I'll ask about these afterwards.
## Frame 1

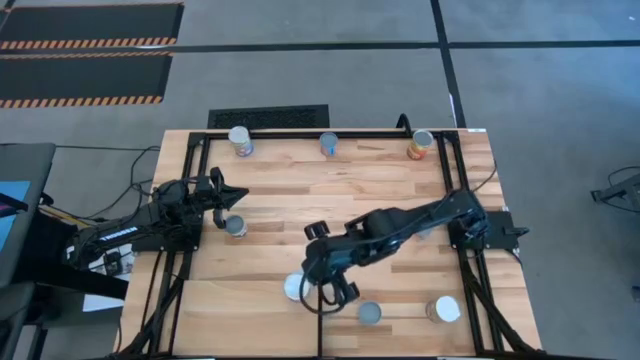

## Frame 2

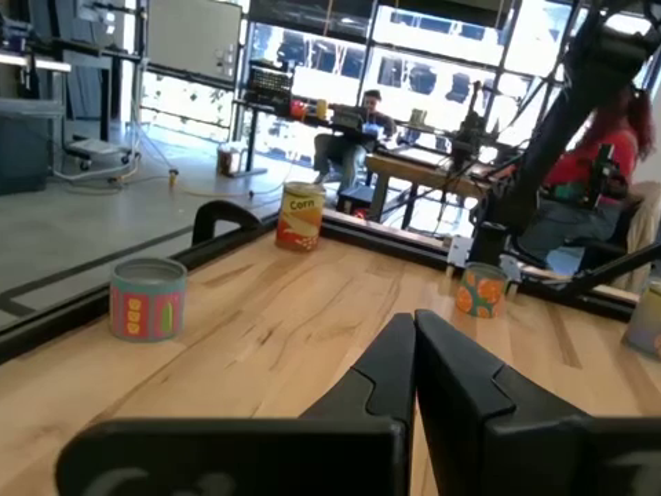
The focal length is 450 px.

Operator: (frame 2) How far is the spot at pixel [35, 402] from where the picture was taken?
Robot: 0.33m
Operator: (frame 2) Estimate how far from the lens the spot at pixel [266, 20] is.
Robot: 4.06m
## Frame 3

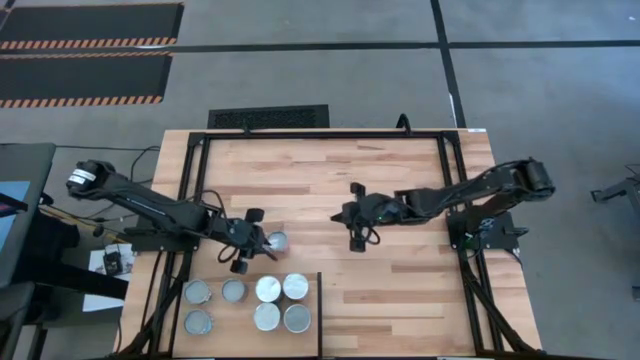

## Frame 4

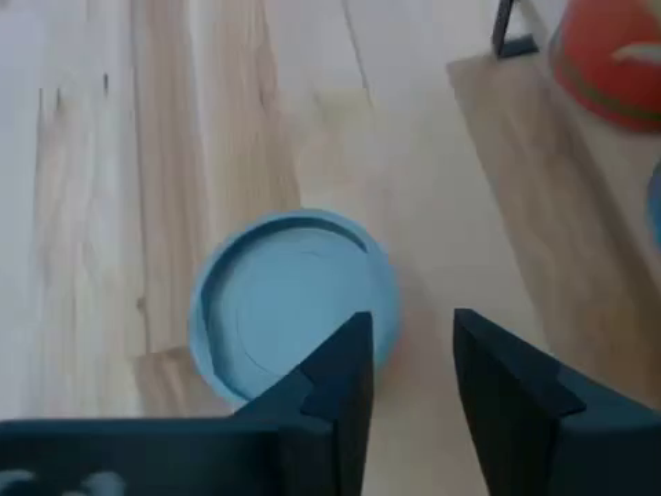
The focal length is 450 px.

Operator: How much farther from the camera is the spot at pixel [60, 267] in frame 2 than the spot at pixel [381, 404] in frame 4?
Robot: 2.07m
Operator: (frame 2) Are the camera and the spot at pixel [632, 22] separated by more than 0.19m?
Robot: yep
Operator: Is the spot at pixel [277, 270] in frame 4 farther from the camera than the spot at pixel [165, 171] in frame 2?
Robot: nope
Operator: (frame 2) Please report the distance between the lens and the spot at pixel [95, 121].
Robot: 4.15m
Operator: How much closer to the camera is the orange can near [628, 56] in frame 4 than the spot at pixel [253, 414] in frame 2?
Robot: 0.21m
